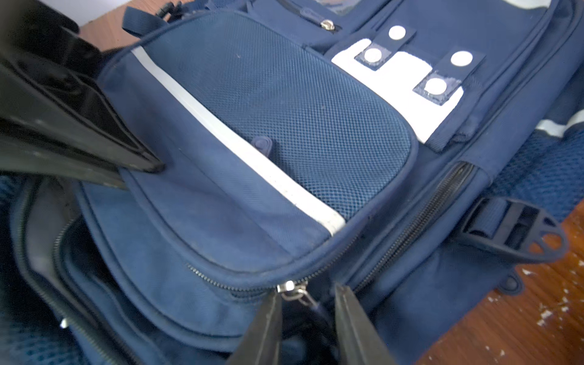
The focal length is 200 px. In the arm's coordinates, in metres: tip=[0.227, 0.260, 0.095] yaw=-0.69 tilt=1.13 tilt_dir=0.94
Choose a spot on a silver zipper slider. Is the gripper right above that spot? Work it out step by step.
Silver zipper slider: pixel (289, 287)
Going straight down, the gripper lands at: (294, 297)
Offset right in the picture ≈ -0.001 m
Offset up in the picture ≈ 0.003 m
Picture right, in the arm's axes = (cos(yaw), sin(yaw)) = (cos(-0.69), sin(-0.69)) = (0.771, -0.637)
Picture up, in the arm's axes = (-sin(yaw), cos(yaw)) = (0.637, 0.771)
Move = offset right × picture right + offset up × picture up = -0.001 × (0.771, -0.637) + 0.003 × (0.637, 0.771) = (0.001, 0.003) m
Goal = tip + move = (0.227, 0.260) + (0.001, 0.003) = (0.228, 0.263) m
Length of the move = √(0.001² + 0.003²) = 0.003 m
Lined up (within 0.02 m)? 0.003 < 0.02, so yes
